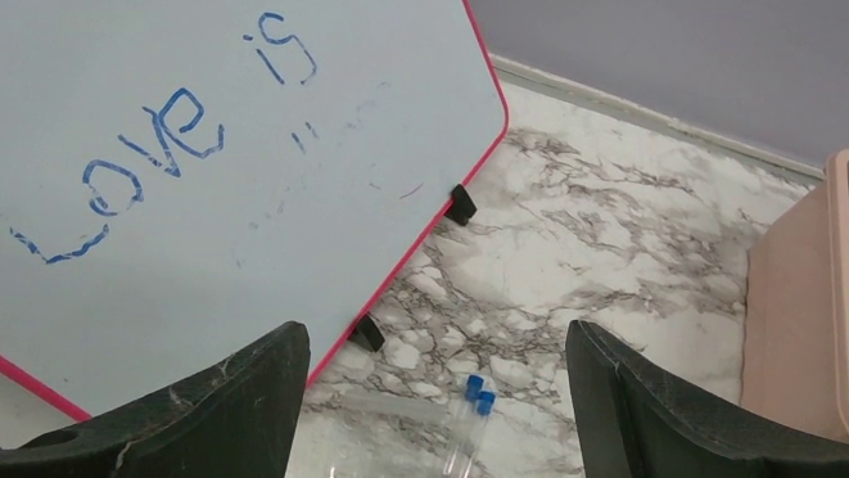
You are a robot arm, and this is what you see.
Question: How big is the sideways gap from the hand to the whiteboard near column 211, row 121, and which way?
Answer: It's 5.5 inches left.

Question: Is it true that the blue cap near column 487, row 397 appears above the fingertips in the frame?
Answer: No.

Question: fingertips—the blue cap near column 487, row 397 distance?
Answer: 12.2 inches.

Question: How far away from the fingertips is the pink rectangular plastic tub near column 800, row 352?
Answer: 16.4 inches in a straight line.

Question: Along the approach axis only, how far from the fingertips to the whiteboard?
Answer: The whiteboard is 7.5 inches ahead.

